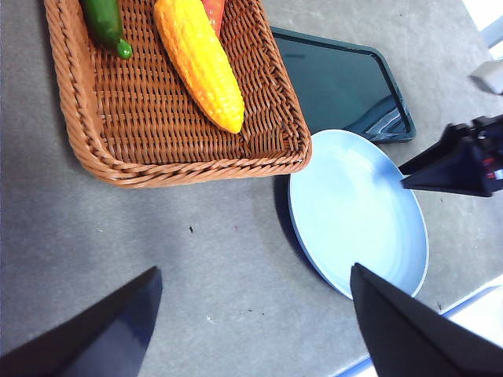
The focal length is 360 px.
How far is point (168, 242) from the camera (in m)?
0.288
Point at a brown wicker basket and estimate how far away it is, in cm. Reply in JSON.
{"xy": [79, 118], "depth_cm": 21.9}
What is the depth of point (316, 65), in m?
0.485
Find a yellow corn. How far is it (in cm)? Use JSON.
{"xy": [200, 63], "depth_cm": 30.7}
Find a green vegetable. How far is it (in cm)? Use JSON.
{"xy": [105, 23], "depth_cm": 28.9}
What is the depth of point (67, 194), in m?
0.262
